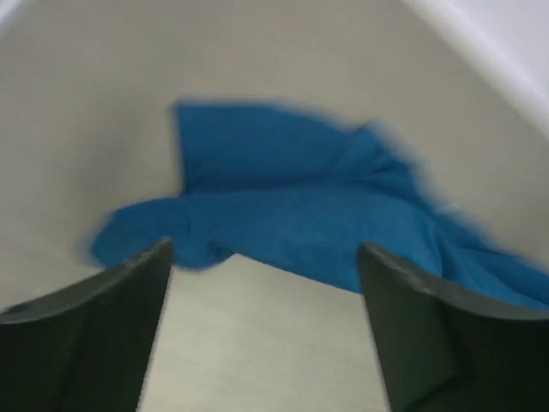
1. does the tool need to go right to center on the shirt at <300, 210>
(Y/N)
Y.
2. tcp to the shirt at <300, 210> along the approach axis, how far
6.0 in.
